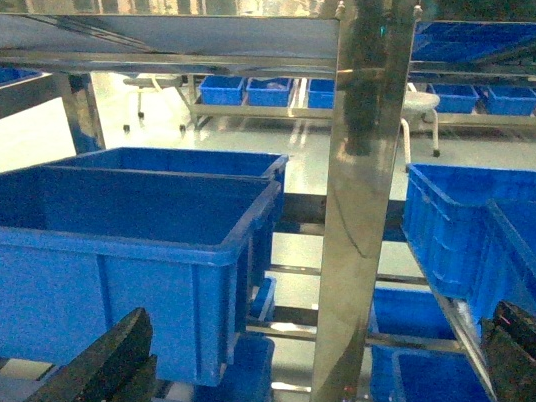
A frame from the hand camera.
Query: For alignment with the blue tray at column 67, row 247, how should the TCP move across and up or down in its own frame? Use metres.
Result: 0.223 metres left and 0.147 metres down
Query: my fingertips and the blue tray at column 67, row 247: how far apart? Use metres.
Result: 0.374 metres
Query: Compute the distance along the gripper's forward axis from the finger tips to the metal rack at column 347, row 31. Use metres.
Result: 0.159 metres
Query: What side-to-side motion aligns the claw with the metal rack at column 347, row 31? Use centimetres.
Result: 2.5 centimetres right
